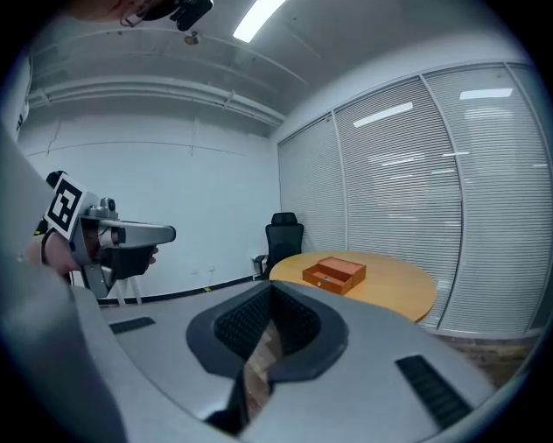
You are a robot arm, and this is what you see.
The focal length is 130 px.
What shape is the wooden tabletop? Rounded, like an oval
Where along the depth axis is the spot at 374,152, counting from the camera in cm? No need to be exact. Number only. 103
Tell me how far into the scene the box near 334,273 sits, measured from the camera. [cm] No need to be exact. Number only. 67
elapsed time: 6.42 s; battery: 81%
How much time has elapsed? The elapsed time is 6.42 s.
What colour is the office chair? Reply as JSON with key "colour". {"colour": "black"}
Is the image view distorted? Yes, wide fisheye distortion with dark corners
